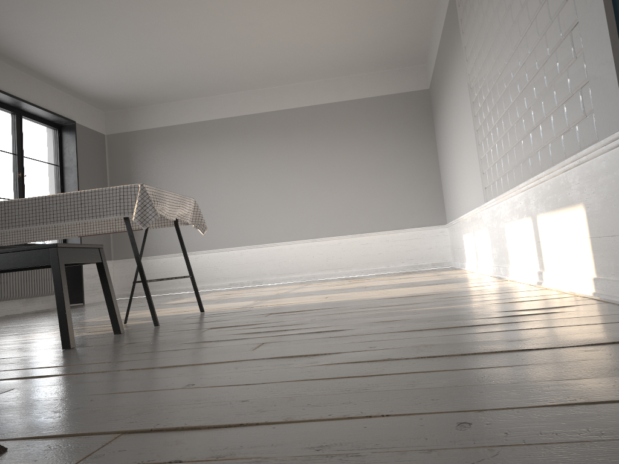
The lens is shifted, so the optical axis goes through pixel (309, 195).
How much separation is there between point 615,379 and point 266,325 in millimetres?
1626

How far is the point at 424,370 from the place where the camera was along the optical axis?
3.90ft

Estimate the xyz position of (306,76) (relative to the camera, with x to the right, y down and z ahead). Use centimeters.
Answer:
(-5, -177, 795)

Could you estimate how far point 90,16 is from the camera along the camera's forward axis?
5.52m

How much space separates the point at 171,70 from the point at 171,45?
32.4 inches

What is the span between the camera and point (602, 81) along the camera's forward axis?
190cm

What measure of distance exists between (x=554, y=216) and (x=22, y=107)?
6.54m

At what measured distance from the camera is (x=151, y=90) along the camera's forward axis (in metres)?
7.88

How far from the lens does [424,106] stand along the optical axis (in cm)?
790

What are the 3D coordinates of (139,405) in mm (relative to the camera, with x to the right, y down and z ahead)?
(-358, 442, 1128)

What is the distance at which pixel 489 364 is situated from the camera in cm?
119

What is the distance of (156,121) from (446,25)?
4911mm

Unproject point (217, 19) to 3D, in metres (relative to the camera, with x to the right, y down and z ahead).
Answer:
(-1.01, -1.93, 5.88)

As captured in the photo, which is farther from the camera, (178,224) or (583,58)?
(178,224)

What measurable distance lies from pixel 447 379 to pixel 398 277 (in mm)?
4823

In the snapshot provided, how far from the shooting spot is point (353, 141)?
800 centimetres

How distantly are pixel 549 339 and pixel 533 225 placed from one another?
1872 mm

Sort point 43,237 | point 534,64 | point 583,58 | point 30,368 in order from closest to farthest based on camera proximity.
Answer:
1. point 30,368
2. point 583,58
3. point 534,64
4. point 43,237

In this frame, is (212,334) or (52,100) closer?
(212,334)

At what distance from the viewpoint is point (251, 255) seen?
317 inches

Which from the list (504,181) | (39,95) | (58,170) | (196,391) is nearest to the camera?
(196,391)

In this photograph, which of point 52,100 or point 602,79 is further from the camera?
point 52,100

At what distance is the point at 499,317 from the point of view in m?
1.90
